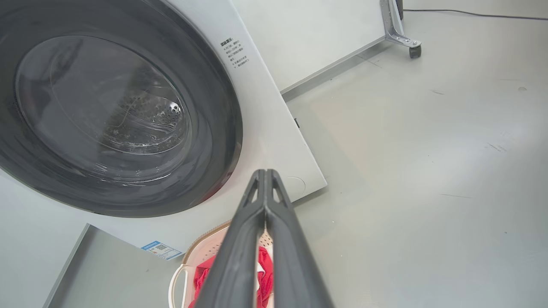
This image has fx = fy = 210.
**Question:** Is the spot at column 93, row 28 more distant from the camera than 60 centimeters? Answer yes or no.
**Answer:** no

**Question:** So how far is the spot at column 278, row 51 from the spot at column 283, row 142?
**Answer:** 61 centimeters

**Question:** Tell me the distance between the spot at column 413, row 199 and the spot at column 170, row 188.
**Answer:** 57 centimeters

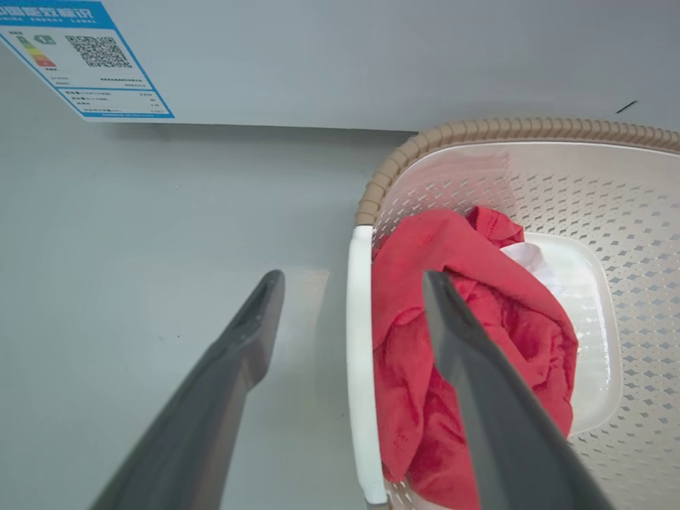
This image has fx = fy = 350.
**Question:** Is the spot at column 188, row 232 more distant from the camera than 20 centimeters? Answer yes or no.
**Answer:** yes

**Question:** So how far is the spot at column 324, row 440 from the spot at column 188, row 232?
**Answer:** 21 centimeters

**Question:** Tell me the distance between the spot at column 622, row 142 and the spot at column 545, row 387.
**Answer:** 15 centimeters

